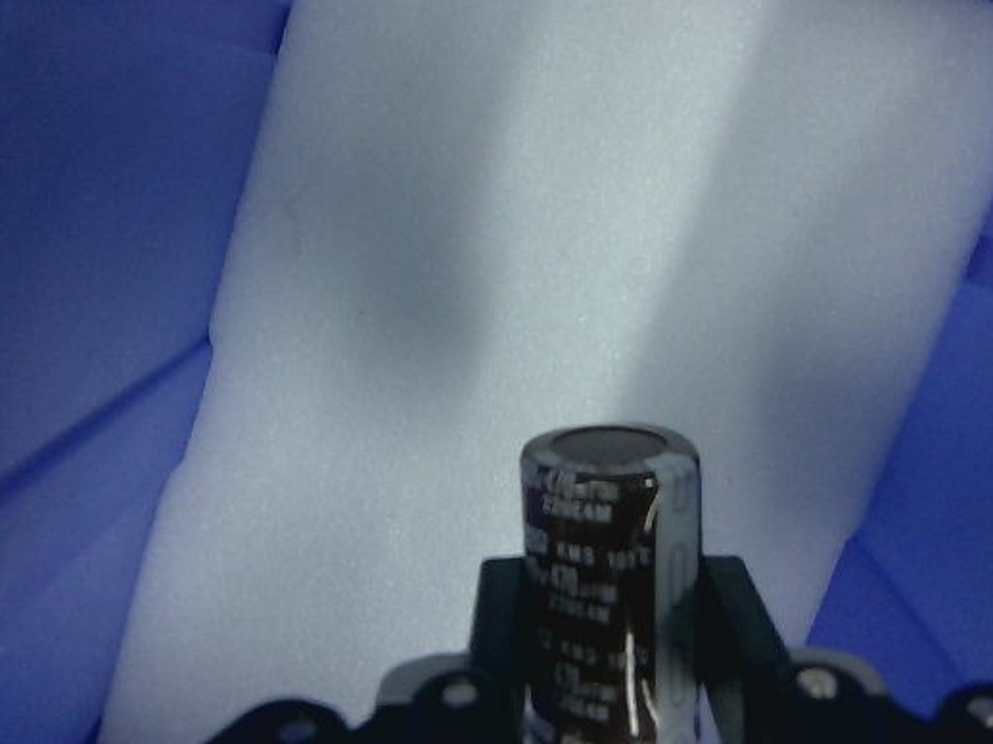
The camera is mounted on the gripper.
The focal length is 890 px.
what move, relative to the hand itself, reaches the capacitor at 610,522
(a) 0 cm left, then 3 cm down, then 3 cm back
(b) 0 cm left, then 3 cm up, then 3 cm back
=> (b) 0 cm left, then 3 cm up, then 3 cm back
